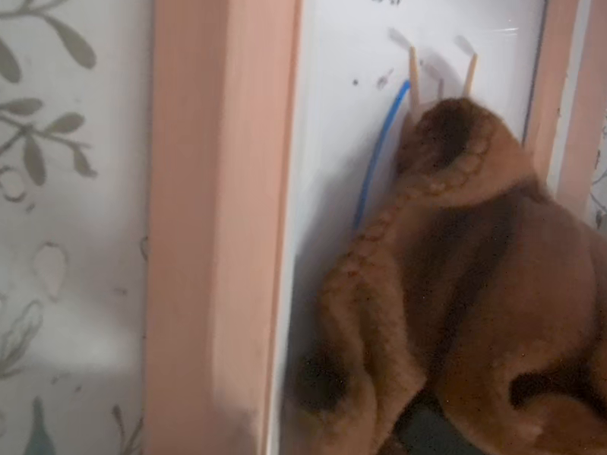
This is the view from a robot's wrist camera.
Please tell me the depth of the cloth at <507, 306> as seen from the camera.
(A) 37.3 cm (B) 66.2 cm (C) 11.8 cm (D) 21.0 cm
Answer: (C) 11.8 cm
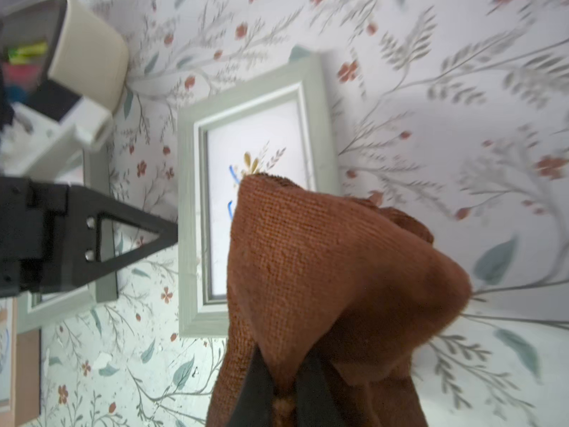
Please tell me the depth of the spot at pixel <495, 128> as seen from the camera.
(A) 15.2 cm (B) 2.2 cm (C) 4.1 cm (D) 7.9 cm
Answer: (A) 15.2 cm
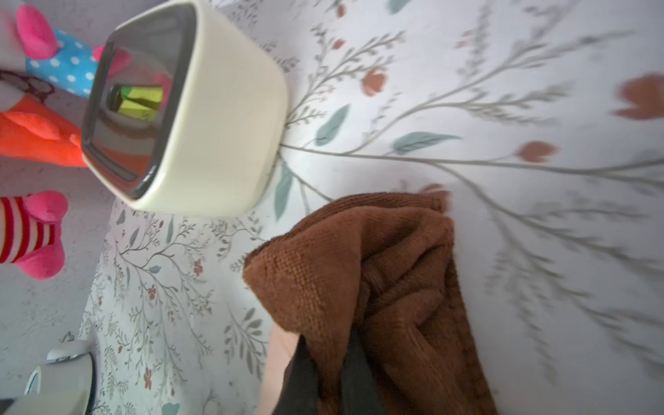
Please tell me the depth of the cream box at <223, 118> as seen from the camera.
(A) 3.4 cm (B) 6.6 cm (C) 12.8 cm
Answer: (C) 12.8 cm
